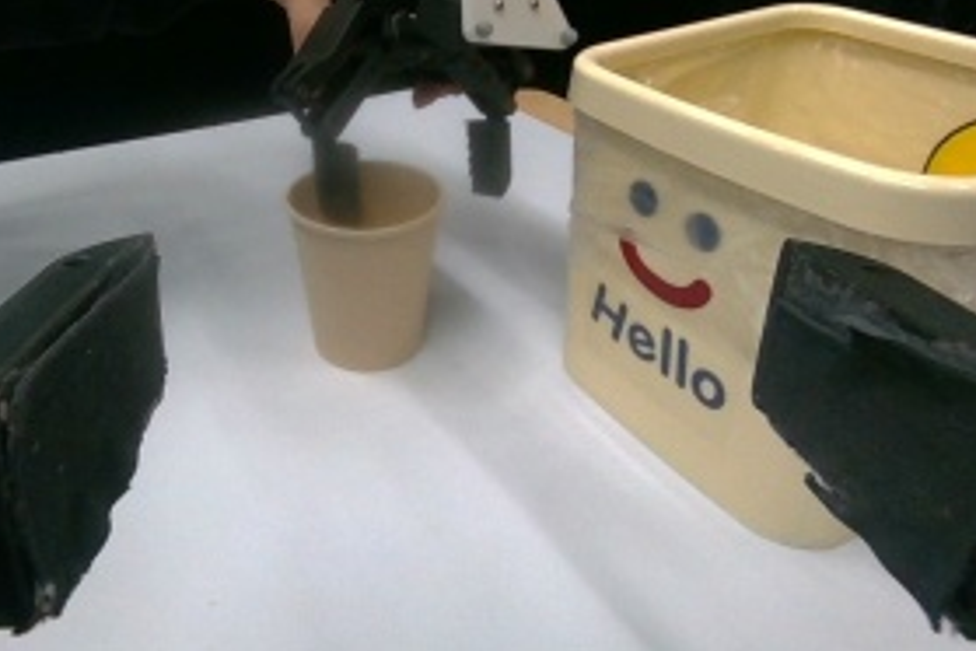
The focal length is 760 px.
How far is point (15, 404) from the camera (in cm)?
6.5
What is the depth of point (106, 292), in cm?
8.1
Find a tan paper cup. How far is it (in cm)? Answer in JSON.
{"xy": [365, 260], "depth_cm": 32.1}
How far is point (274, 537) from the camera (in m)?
0.280
